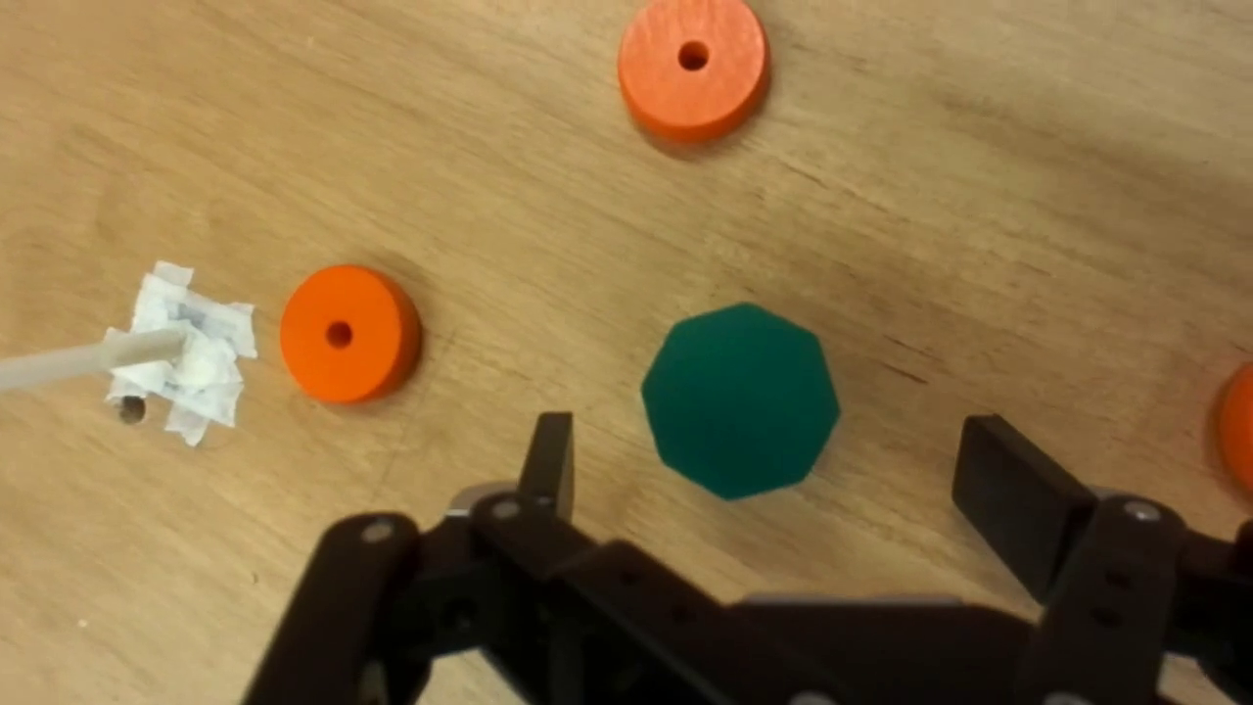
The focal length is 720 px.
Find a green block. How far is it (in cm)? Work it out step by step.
Location: (741, 400)
Edges: (714, 311), (766, 491)
Size in the image = √((766 - 714)² + (491 - 311)²) = 187 px
Real size ≈ 3.7 cm
Distance = focal length × real size / size in the image = 720 × 3.7 / 187 = 14.2 cm
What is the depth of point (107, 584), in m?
0.208
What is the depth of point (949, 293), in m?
0.171
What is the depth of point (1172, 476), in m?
0.161
